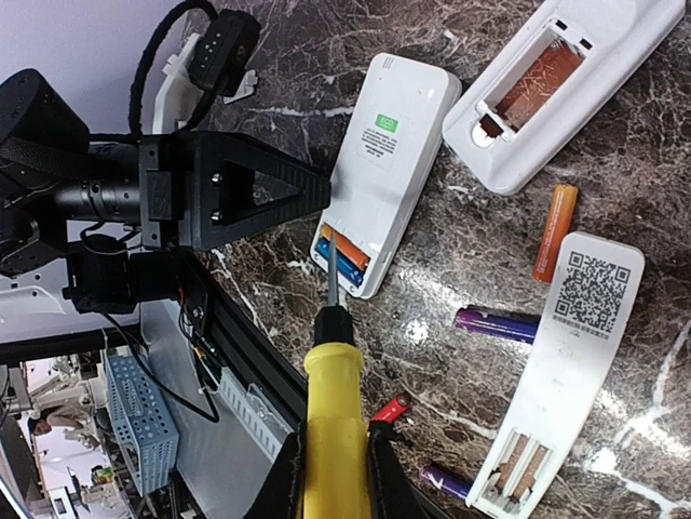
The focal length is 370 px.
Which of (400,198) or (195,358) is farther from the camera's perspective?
(195,358)

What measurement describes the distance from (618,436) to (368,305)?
0.161 meters

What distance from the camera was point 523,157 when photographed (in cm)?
13.5

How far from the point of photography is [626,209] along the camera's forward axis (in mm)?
119

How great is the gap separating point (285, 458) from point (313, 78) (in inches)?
9.70

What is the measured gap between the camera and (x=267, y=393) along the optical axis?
32.7cm

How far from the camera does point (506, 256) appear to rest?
16.2 cm

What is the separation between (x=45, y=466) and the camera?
2267mm

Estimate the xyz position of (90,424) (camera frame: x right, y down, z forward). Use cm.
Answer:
(-218.4, 146.0, 257.4)

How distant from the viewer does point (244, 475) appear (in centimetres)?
38.4

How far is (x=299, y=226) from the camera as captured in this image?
0.890 ft

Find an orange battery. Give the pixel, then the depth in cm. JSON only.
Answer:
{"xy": [554, 233], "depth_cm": 13.6}

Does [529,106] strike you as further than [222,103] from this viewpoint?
No

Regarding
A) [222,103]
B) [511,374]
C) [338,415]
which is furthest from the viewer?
[222,103]

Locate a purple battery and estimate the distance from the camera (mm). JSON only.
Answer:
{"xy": [495, 322], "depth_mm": 160}

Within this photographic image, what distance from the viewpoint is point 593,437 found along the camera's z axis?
130mm

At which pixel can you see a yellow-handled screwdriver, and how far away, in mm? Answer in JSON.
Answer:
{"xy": [333, 411], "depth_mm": 93}

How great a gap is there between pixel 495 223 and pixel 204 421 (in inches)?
17.75

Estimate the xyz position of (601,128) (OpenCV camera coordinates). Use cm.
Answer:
(11.3, -5.6, 12.2)

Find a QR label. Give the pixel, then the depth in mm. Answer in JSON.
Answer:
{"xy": [592, 293], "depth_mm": 116}

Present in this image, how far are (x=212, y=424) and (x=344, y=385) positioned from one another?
41.3 centimetres
